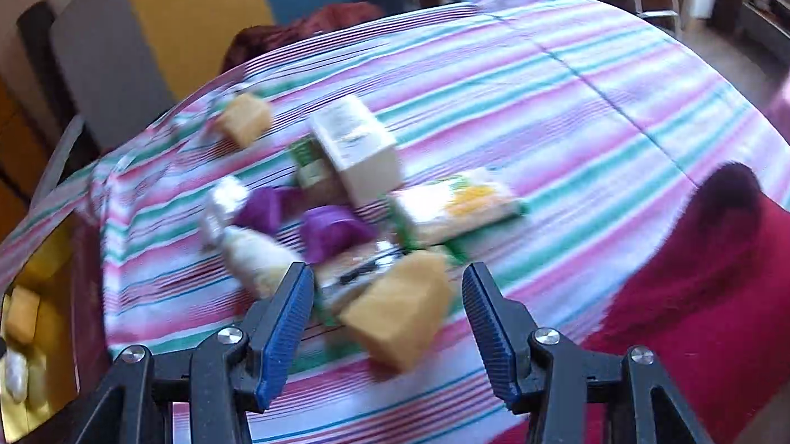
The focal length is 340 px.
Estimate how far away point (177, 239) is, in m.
0.32
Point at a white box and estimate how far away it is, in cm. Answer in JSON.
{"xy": [356, 150], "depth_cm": 28.5}
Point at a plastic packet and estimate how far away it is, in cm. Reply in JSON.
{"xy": [456, 212], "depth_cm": 24.1}
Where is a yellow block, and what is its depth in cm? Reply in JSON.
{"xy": [395, 307], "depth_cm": 18.0}
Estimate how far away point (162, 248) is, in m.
0.32
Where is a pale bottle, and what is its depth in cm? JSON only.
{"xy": [255, 262], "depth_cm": 22.2}
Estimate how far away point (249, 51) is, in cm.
64.8
